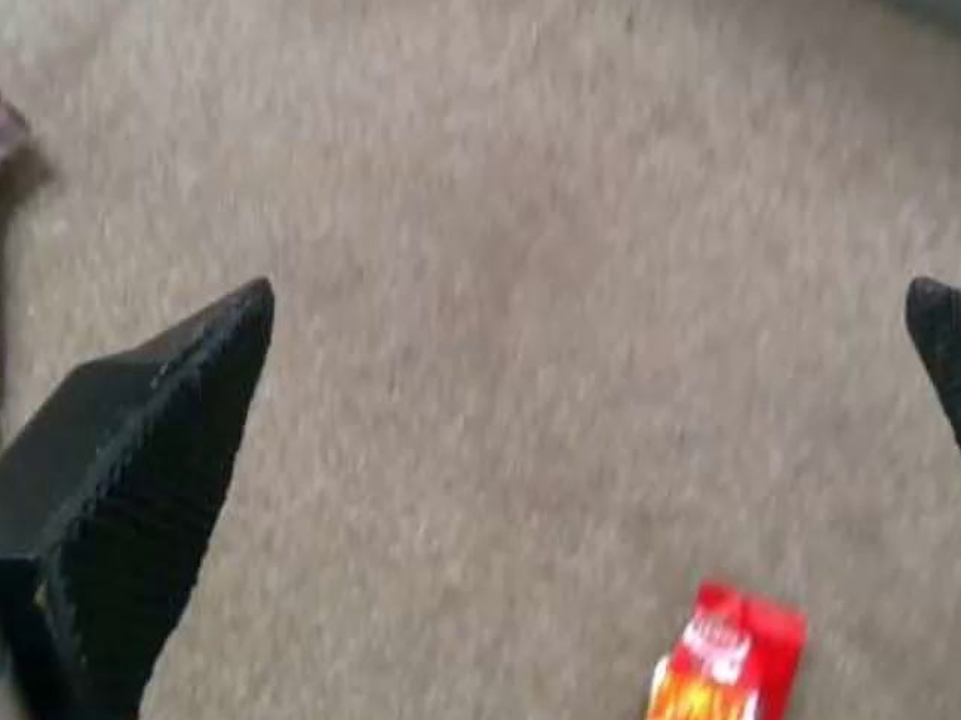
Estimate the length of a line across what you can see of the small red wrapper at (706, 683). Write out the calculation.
Physical size ~ 4.2 cm
Edges: (656, 669), (787, 707)
Size in the image = sqrt((787 - 656)**2 + (707 - 669)**2) = 136 px
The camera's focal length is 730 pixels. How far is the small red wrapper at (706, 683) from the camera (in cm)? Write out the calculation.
Depth = focal length * physical size / size in the image = 730 * 4.2 / 136 = 22.5 cm
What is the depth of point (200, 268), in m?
0.287
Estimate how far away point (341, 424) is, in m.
0.262
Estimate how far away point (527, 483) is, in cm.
25.5
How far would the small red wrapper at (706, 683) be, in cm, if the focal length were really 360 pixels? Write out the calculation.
Depth = focal length * physical size / size in the image = 360 * 4.2 / 136 = 11.1 cm
